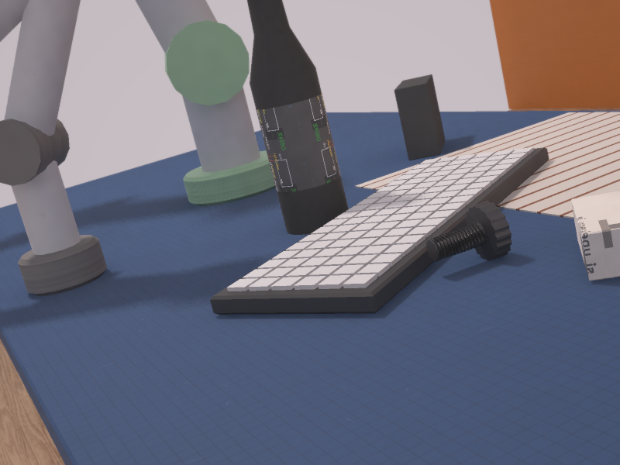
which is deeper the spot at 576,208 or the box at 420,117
the box at 420,117
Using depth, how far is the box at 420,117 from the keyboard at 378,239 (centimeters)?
36.4 cm
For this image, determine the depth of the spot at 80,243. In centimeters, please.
78.4 cm
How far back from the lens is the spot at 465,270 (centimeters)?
57.2 cm
